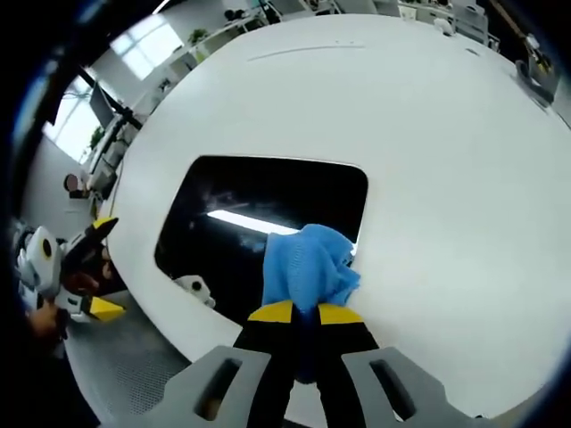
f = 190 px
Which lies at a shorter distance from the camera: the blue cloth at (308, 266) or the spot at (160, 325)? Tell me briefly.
Pretty sure it's the blue cloth at (308, 266).

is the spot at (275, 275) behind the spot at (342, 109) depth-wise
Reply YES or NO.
NO

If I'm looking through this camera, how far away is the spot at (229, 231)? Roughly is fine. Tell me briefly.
Roughly 172 millimetres.

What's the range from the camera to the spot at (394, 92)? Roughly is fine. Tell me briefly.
The spot at (394, 92) sits about 187 millimetres away.

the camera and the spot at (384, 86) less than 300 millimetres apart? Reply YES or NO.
YES

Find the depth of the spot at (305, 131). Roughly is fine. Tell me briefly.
Somewhere near 196 millimetres.

